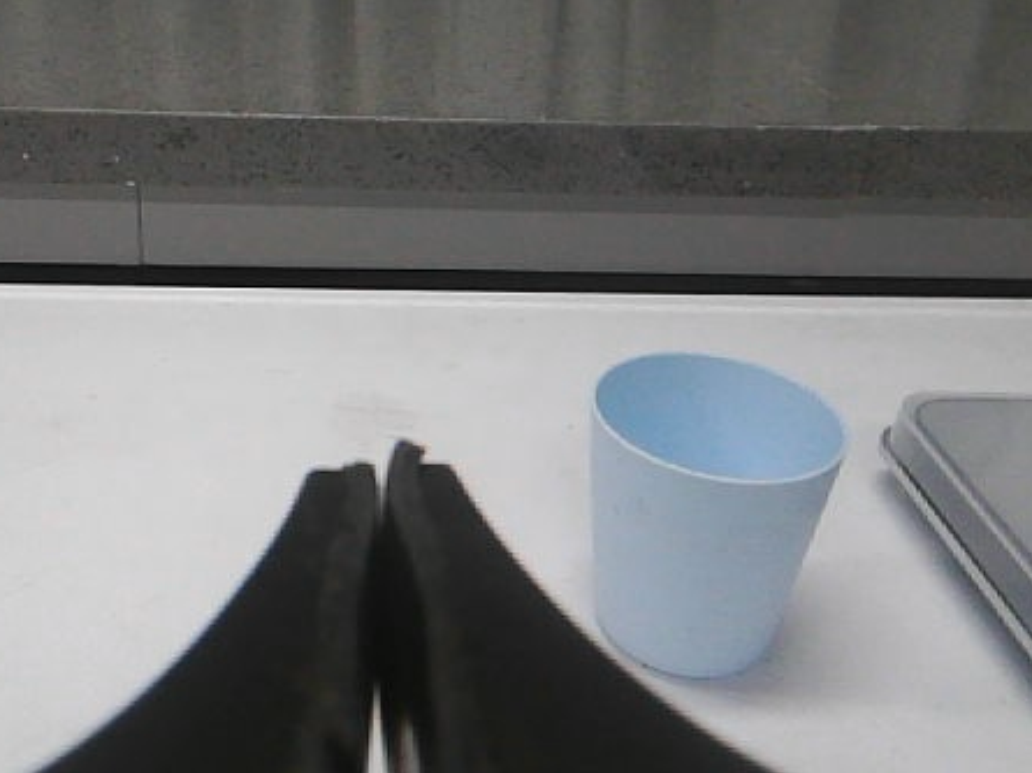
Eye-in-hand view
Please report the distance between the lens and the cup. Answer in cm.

32.1 cm.

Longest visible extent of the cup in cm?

10.1 cm.

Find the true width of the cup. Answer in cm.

6.7 cm.

